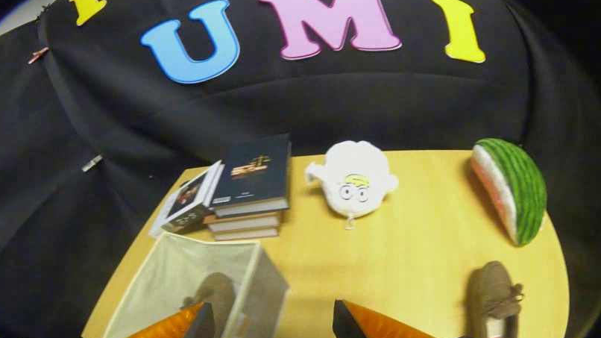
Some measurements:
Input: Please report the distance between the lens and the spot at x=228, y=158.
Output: 63.3 centimeters
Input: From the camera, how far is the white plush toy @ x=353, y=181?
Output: 48.4 centimeters
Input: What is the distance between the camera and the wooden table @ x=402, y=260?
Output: 40.1 centimeters
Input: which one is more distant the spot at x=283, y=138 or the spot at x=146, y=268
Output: The spot at x=283, y=138
